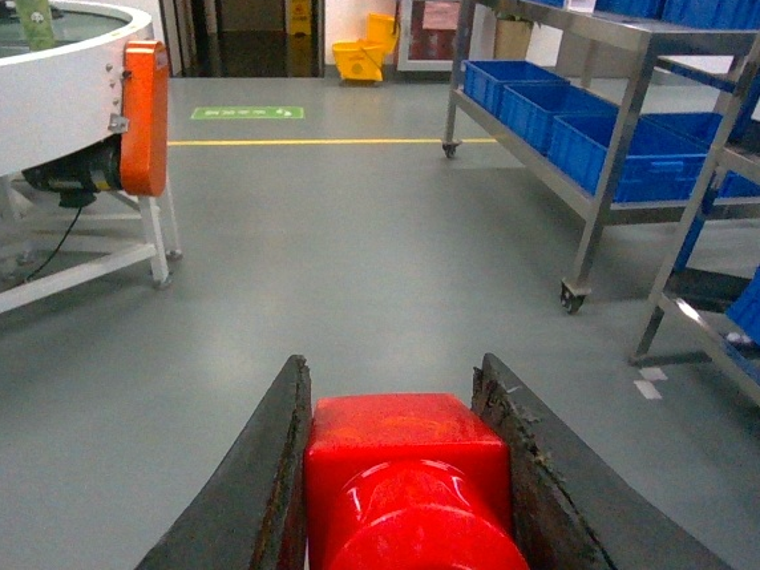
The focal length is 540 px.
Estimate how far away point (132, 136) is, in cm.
150.5
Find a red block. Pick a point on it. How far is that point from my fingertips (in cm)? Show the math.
Where the fingertips would meet: at (389, 386), depth ≈ 10.1 cm
Red block: at (407, 473), depth ≈ 7.8 cm
Forward = object depth − fingertip depth = 7.8 − 10.1 = -2.3 cm
Right of the fingertips ≈ 0.1 cm
Down from the fingertips ≈ 0.8 cm
Distance = √(forward² + right² + down²) = √((-2.3)² + 0.1² + 0.8²) = 2.4 cm
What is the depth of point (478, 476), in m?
0.081
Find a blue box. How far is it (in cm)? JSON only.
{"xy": [530, 105], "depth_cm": 206.5}
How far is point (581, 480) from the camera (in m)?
0.067
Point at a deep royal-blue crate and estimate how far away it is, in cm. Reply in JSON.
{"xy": [486, 77], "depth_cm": 244.7}
